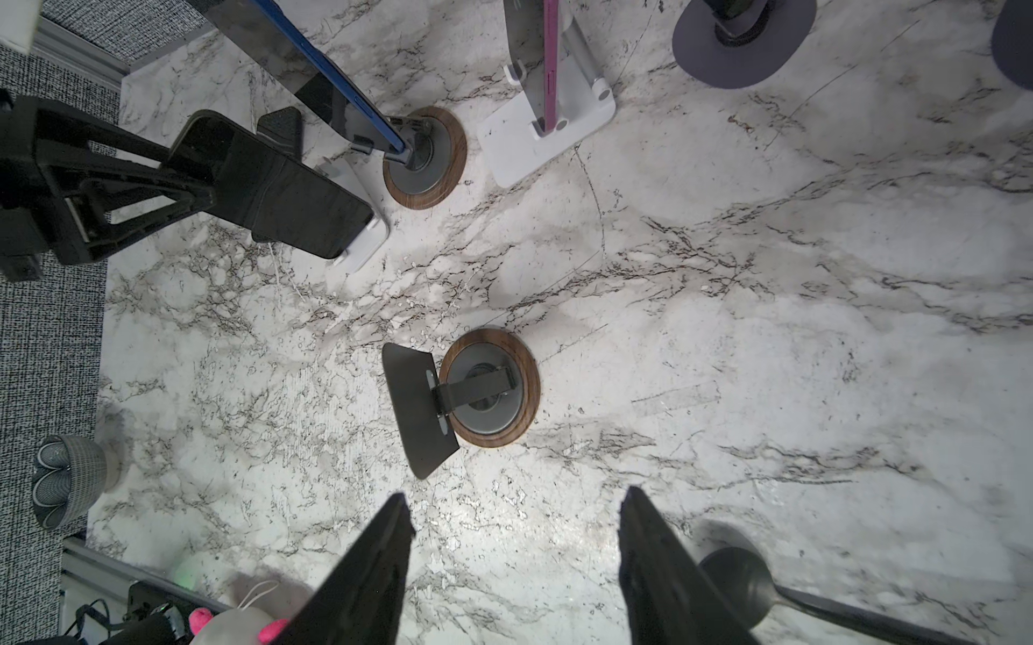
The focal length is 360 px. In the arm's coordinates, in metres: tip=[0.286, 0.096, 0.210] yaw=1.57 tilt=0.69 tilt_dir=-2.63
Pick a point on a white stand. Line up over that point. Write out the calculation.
White stand: pixel (518, 151)
Going straight down, the gripper lands at: (595, 409)
Gap right in the image: about -0.055 m
Gap up in the image: about 0.202 m
Image right, in the arm's axes = (cos(yaw), sin(yaw)) = (cos(1.57), sin(1.57)) = (0.001, 1.000)
Image up, in the arm's axes = (-sin(yaw), cos(yaw)) = (-1.000, 0.001)
Move = gap right * image right + gap up * image up = -0.055 * (0.001, 1.000) + 0.202 * (-1.000, 0.001) = (-0.202, -0.055) m
Target = tip + move = (0.286, 0.096) + (-0.202, -0.055) = (0.084, 0.041) m
Distance to move = sqrt((-0.202)^2 + (-0.055)^2) = 0.209 m
Lined up before the move (within 0.02 m)? 0.209 >= 0.02, so no
